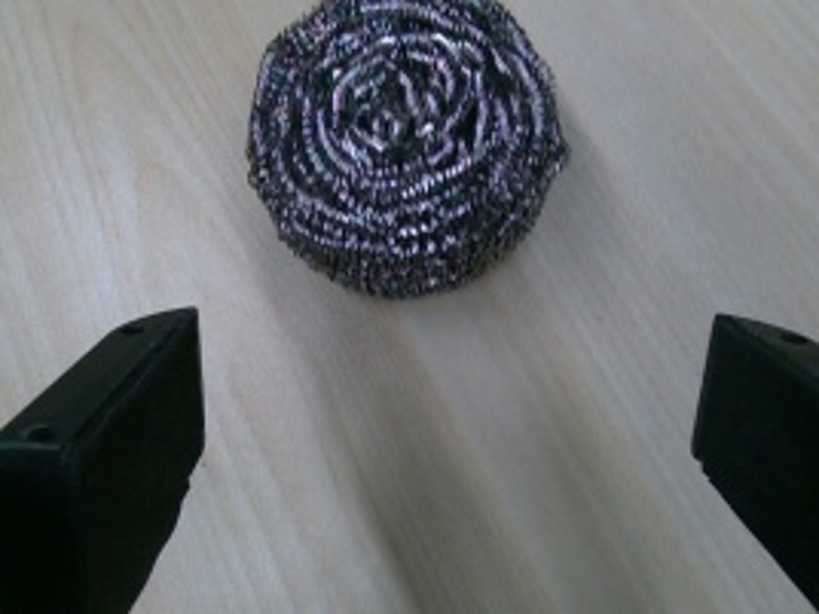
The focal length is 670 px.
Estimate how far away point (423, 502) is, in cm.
13.7
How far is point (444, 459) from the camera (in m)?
0.138
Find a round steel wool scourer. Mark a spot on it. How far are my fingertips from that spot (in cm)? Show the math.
Where the fingertips would meet: at (436, 334), depth ≈ 11.2 cm
Round steel wool scourer: at (404, 151), depth ≈ 11.1 cm
Ahead = object depth − fingertip depth = 11.1 − 11.2 = -0.1 cm
Right of the fingertips ≈ -0.5 cm
Down from the fingertips ≈ -3.1 cm
Total distance = √(ahead² + right² + down²) = √((-0.1)² + (-0.5)² + (-3.1)²) = 3.1 cm
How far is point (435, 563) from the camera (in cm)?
13.5
